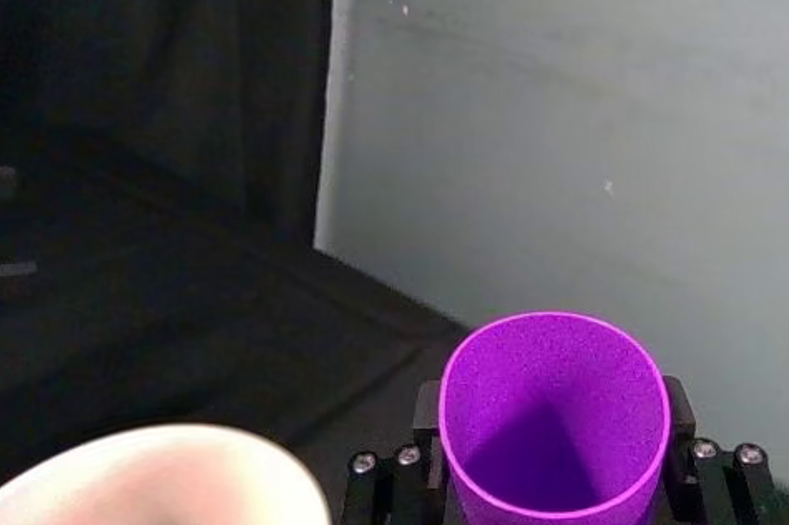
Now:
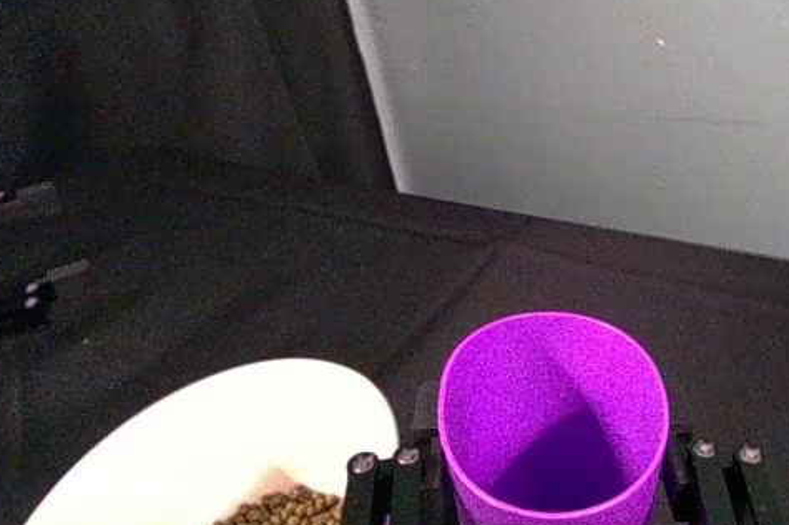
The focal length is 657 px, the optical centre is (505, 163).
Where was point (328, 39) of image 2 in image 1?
[299, 77]
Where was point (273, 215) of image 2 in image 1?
[204, 244]
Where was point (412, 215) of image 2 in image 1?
[343, 285]
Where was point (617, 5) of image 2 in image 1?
[578, 141]
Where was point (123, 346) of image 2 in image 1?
[18, 345]
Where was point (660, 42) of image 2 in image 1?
[606, 185]
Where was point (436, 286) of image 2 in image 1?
[355, 369]
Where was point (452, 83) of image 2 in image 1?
[403, 156]
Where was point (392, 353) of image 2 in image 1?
[300, 428]
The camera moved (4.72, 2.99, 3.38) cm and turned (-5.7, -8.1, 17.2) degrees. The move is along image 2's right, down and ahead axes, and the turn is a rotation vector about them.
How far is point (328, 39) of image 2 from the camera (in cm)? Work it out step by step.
Same point in image 1: (299, 77)
Lens distortion: small
Without the rotation = (299, 77) rotated by (5.7, 8.1, -17.2) degrees = (369, 65)
Parallax in x = 369 - 328 = 41 px
Pixels from centre = 369 - 505 = -136 px
Depth = (focal length · move right - pixels from centre · move ahead) / parallax = (657 · 4.72 - (-136) · 3.38) / 41 = (3101.04 - (-459.68)) / 41 = 3560.72 / 41 = 86.8 cm
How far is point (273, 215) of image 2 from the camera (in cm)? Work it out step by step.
Same point in image 1: (204, 244)
Lens distortion: small
Without the rotation = (204, 244) rotated by (5.7, 8.1, -17.2) degrees = (337, 243)
Parallax in x = 337 - 273 = 64 px
Pixels from centre = 337 - 505 = -168 px
Depth = (focal length · move right - pixels from centre · move ahead) / parallax = (657 · 4.72 - (-168) · 3.38) / 64 = (3101.04 - (-567.84)) / 64 = 3668.88 / 64 = 57.3 cm
